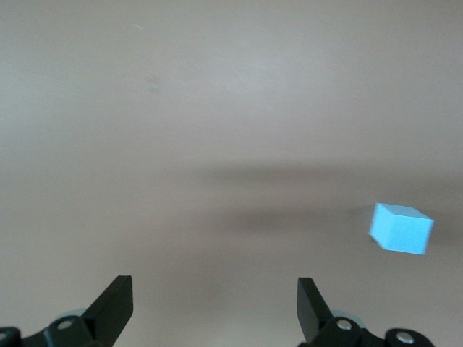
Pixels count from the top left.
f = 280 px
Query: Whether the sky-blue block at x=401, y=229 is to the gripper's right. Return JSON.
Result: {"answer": true}
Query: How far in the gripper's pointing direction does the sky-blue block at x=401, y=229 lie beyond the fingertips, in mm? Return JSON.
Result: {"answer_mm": 264}
